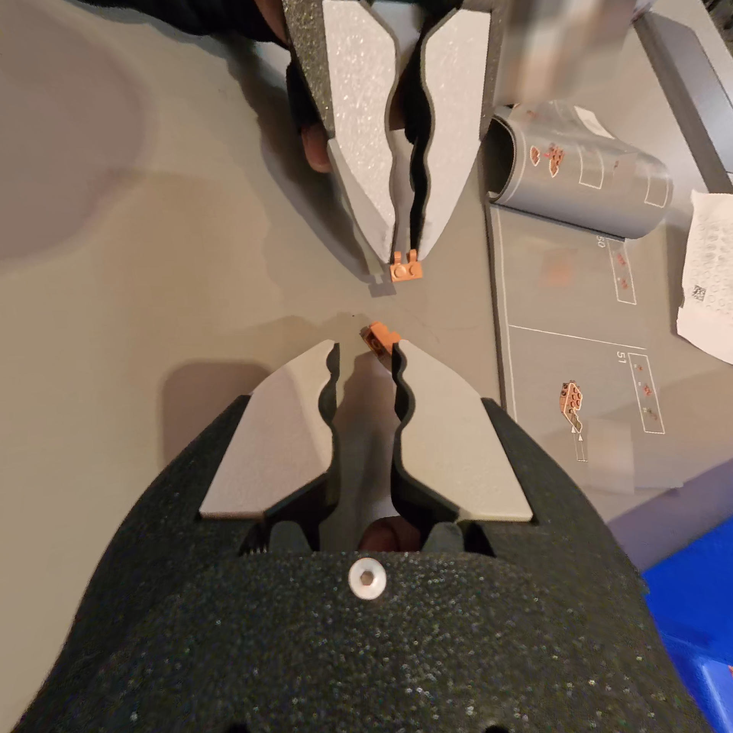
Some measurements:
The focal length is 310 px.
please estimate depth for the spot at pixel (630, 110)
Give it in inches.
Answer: About 12.4in.
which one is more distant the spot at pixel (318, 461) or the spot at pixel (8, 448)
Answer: The spot at pixel (8, 448).
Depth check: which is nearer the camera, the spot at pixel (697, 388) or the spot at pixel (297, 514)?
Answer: The spot at pixel (297, 514).
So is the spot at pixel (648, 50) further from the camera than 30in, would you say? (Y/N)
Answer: N.
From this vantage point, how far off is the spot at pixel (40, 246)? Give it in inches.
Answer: About 5.5in.
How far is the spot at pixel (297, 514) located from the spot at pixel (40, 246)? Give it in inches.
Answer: About 6.9in.
